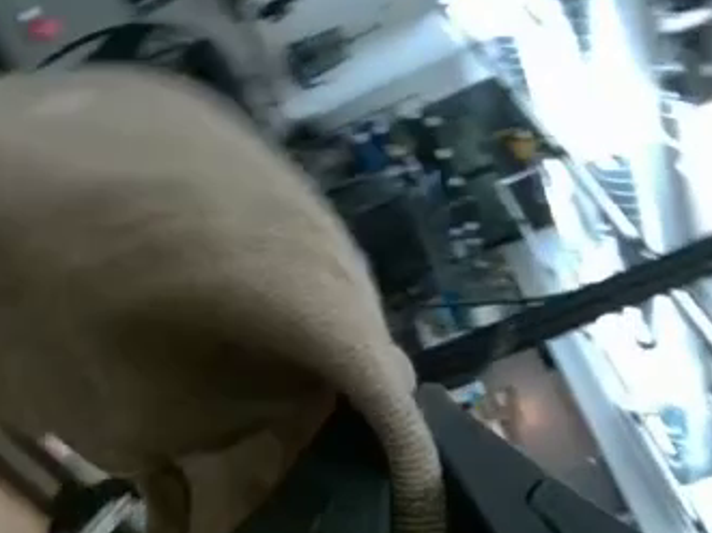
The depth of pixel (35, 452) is 84.7 centimeters.
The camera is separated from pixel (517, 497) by 6.9 centimeters.
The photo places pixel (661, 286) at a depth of 70.9 centimeters.
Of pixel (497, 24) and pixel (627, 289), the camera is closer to pixel (627, 289).
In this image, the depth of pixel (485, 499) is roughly 6.9 centimeters.
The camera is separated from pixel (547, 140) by 514.9 centimeters.
